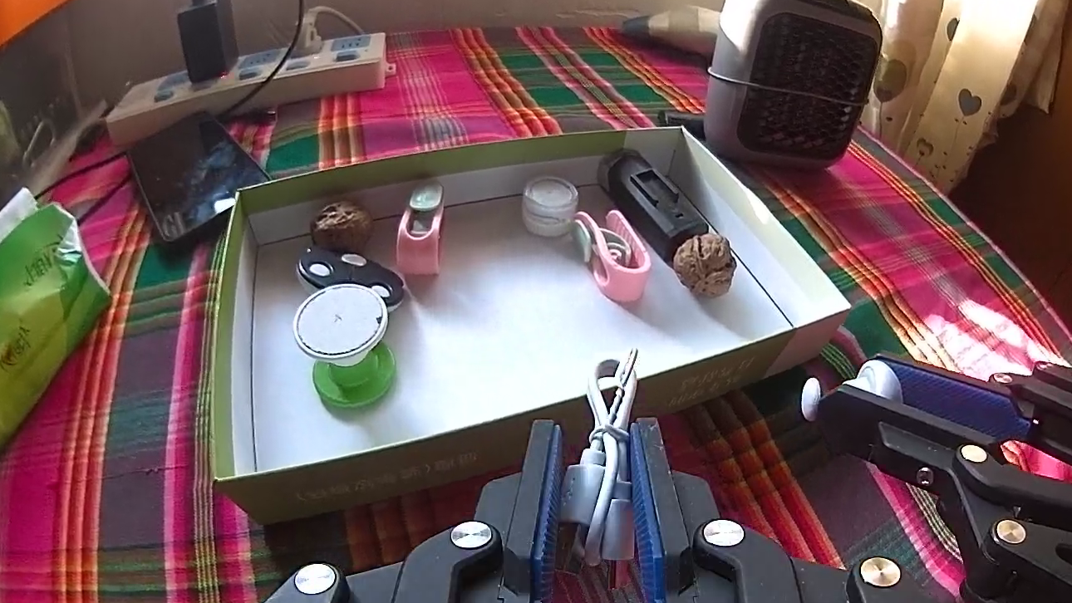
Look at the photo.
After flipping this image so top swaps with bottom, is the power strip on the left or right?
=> Left
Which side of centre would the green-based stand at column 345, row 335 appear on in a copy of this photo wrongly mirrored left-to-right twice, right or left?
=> Left
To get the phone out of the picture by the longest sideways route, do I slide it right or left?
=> Right
